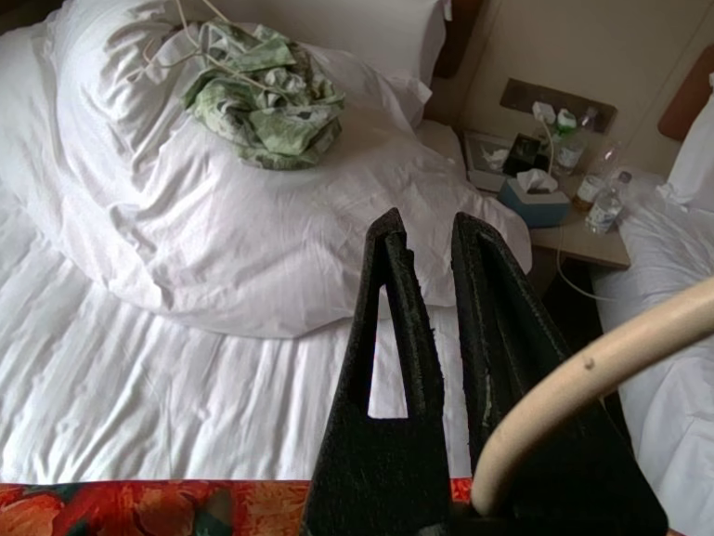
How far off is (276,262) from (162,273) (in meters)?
0.18

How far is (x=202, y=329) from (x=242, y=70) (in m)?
0.44

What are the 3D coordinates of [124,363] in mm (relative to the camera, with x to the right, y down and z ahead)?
(-368, 152, 979)

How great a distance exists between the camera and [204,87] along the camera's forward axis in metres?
0.97

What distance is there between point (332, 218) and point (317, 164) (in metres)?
0.10

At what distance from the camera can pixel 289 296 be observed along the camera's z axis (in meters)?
1.02

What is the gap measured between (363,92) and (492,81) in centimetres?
55.1

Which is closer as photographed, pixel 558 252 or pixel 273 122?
pixel 273 122

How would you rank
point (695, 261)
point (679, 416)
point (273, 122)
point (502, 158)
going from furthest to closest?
point (502, 158) > point (695, 261) > point (679, 416) > point (273, 122)

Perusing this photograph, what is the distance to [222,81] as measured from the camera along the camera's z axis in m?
0.97

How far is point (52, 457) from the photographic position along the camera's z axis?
849mm

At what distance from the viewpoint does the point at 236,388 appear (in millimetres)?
982

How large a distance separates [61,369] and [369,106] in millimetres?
789

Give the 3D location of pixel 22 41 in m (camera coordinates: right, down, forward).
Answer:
(-0.652, -0.444, 1.195)

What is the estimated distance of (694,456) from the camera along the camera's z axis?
1147mm

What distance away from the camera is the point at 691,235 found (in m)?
1.61

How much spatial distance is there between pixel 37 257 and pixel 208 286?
0.34 metres

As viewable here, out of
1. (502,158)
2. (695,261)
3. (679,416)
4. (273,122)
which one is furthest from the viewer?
(502,158)

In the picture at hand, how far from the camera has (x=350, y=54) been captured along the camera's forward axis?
145.7 cm

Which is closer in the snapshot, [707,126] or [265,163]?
[265,163]

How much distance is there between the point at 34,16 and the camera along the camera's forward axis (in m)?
1.51

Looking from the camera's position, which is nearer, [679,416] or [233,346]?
[233,346]

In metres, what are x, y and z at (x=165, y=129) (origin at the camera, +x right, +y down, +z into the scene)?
(-0.309, -0.225, 0.987)
